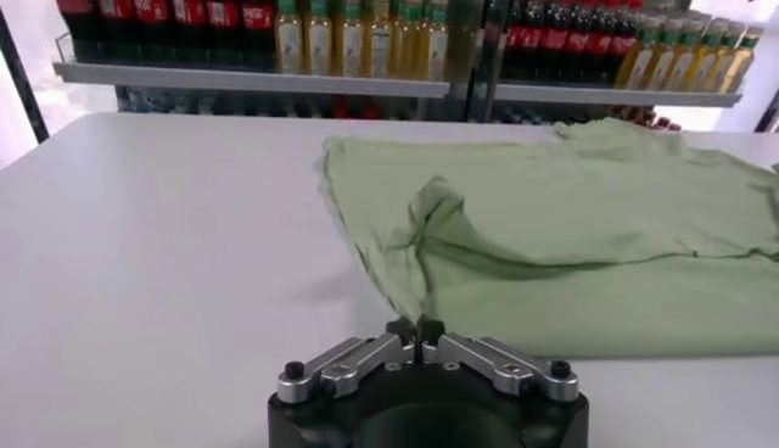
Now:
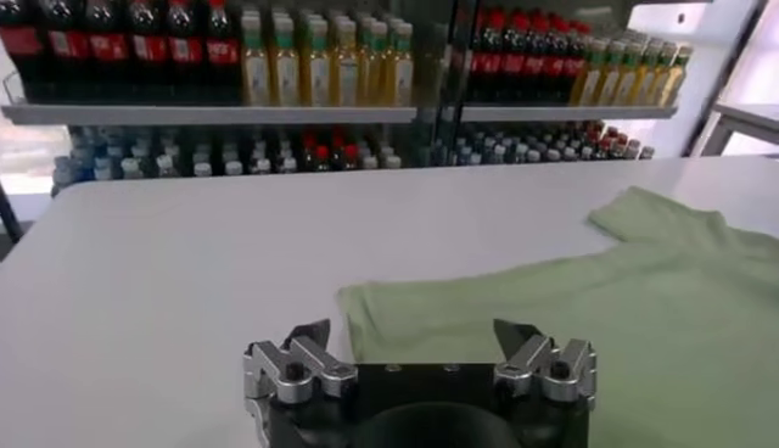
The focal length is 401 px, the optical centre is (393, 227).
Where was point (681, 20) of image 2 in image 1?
[751, 2]
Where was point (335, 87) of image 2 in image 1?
[366, 57]
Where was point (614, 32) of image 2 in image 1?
[672, 11]
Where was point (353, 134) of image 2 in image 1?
[386, 111]
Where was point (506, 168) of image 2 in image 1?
[531, 129]
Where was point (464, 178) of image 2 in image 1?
[483, 134]
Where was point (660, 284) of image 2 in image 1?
[688, 242]
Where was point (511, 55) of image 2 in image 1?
[553, 30]
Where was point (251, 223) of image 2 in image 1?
[253, 156]
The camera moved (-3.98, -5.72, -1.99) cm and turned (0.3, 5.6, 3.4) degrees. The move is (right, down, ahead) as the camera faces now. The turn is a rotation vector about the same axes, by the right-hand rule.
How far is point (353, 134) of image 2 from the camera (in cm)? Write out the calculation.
In image 1: (386, 111)
Lens distortion: small
Without the rotation = (386, 111) rotated by (-0.3, -5.6, -3.4) degrees = (340, 114)
Parallax in y = 114 - 134 = -20 px
Pixels from centre = 114 - 227 = -113 px
Depth = (focal length * move down - pixels from centre * move ahead) / parallax = (401 * (-5.72) - (-113) * (-1.99)) / (-20) = (-2293.72 - 224.87) / (-20) = -2518.59 / (-20) = 125.9 cm
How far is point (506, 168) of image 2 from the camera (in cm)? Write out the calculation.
In image 1: (531, 129)
Lens distortion: small
Without the rotation = (531, 129) rotated by (-0.3, -5.6, -3.4) degrees = (483, 127)
Parallax in y = 127 - 168 = -41 px
Pixels from centre = 127 - 227 = -100 px
Depth = (focal length * move down - pixels from centre * move ahead) / parallax = (401 * (-5.72) - (-100) * (-1.99)) / (-41) = (-2293.72 - 199) / (-41) = -2492.72 / (-41) = 60.8 cm
